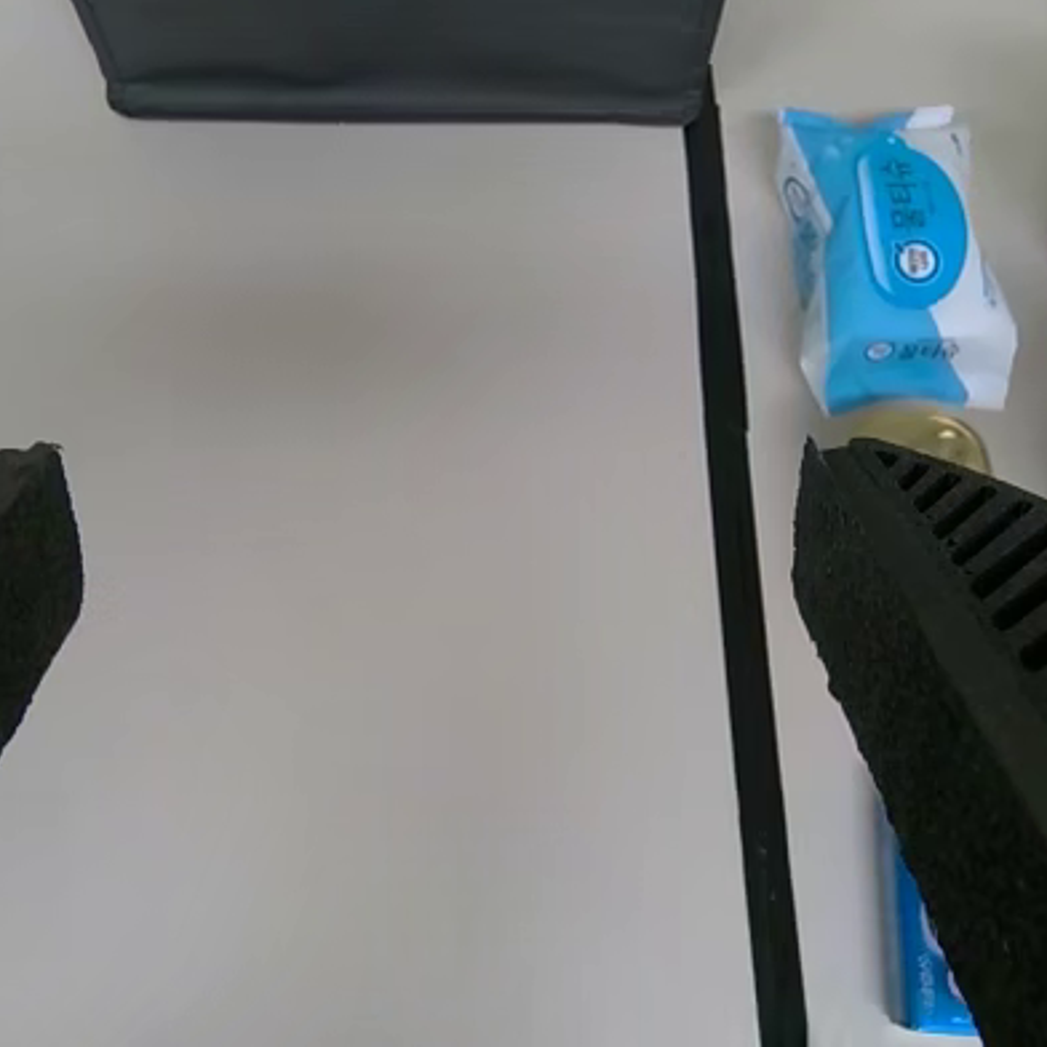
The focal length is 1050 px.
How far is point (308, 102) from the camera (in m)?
0.520
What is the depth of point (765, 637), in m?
0.431
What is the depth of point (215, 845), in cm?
39.4
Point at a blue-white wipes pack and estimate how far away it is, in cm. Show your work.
Position in the image: (904, 305)
Edge pixels: (796, 270), (979, 248)
Span in the image = sqrt((979 - 796)**2 + (270 - 248)**2) = 184 px
Actual span ~ 7.7 cm
Distance = focal length * actual span / span in the image = 1050 * 7.7 / 184 = 43.9 cm
